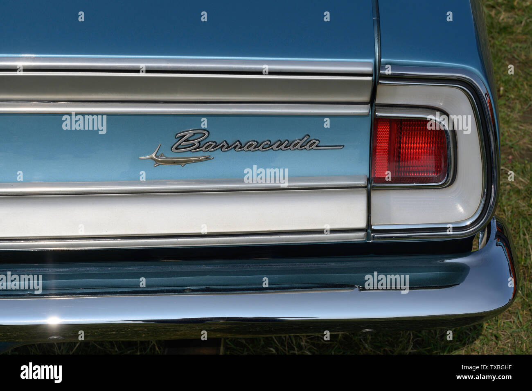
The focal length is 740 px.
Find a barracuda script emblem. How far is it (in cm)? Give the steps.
Location: (210, 146)
Opposite edges: (138, 157), (343, 146)
Span in the image = √((343 − 138)² + (157 − 146)²) = 205 px
Real span ≈ 31.1 cm
Depth = focal length × real span / span in the image = 740 × 31.1 / 205 = 112.3 cm
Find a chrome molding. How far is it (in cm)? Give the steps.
Location: (486, 149)
Opposite edges: (449, 237), (454, 69)
Span in the image = √((454 − 449)² + (237 − 69)²) = 168 px
Real span ≈ 25.8 cm
Depth = focal length × real span / span in the image = 740 × 25.8 / 168 = 113.6 cm
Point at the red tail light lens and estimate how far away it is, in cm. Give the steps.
Location: (408, 152)
Opposite edges: (373, 144), (448, 162)
Span in the image = √((448 − 373)² + (162 − 144)²) = 77 px
Real span ≈ 12.0 cm
Depth = focal length × real span / span in the image = 740 × 12.0 / 77 = 115.3 cm
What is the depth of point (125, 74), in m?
1.063
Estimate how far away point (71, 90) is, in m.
1.078
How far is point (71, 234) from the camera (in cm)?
116.9
